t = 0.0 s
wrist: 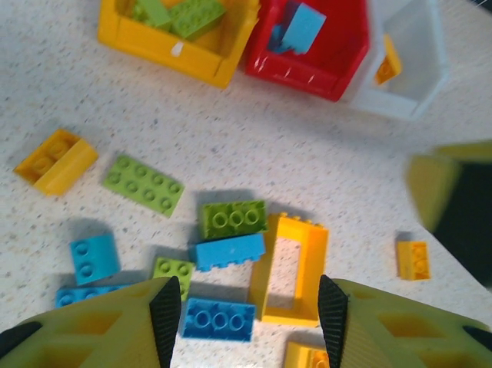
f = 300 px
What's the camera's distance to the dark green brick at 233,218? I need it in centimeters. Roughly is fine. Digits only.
28
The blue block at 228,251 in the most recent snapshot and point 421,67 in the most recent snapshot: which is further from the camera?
point 421,67 in the most recent snapshot
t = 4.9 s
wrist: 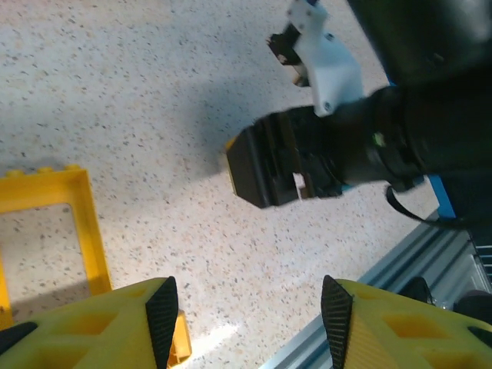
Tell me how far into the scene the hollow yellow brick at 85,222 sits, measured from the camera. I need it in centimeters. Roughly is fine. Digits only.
22
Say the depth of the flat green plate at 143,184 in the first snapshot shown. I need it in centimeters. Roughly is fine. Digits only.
26
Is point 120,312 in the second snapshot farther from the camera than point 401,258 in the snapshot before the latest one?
No
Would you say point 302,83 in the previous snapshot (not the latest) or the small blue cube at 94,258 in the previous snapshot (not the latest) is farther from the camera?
point 302,83 in the previous snapshot (not the latest)
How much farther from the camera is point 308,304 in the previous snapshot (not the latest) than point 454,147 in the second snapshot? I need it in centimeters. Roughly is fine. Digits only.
16
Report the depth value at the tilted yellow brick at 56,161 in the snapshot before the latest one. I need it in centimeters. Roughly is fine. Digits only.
22
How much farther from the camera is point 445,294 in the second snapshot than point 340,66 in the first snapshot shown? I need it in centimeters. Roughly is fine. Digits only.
12
